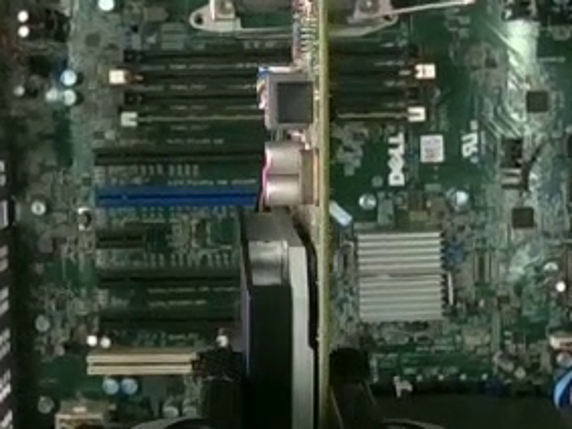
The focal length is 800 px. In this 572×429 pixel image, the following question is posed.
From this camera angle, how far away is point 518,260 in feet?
1.354

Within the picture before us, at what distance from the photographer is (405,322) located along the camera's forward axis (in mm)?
413

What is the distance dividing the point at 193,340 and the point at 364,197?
0.113m

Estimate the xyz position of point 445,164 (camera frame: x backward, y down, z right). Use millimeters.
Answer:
(-405, -26, 80)

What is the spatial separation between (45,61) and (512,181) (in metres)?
0.242

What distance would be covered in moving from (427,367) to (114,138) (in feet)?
0.642

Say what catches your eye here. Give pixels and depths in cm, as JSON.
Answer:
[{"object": "green motherboard", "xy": [463, 146], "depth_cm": 40.4}, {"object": "graphics card", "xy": [286, 249], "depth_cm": 14.2}]

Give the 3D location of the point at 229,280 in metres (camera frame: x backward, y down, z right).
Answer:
(-0.403, 0.032, -0.029)

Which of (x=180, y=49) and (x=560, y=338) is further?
(x=560, y=338)

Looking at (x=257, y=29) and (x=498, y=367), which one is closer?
(x=257, y=29)

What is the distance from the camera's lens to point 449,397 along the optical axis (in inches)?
16.39

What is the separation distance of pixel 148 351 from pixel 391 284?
125mm

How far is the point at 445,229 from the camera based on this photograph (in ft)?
1.340

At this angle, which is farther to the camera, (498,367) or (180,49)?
(498,367)

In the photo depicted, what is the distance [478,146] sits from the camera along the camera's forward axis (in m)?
0.404

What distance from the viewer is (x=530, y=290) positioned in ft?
1.362

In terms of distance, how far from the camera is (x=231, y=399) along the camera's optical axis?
12.9cm

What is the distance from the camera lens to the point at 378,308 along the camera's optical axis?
40.8 centimetres
